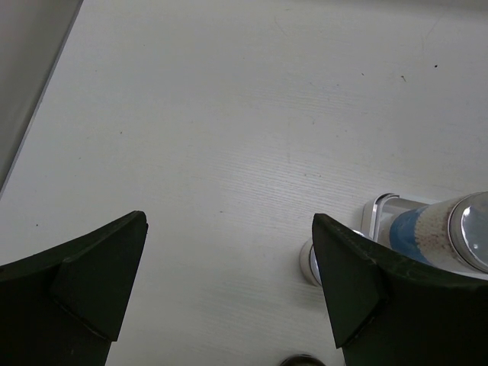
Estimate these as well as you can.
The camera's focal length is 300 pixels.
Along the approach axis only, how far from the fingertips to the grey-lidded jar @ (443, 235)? 3.0 cm
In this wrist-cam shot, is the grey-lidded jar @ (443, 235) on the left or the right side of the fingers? Right
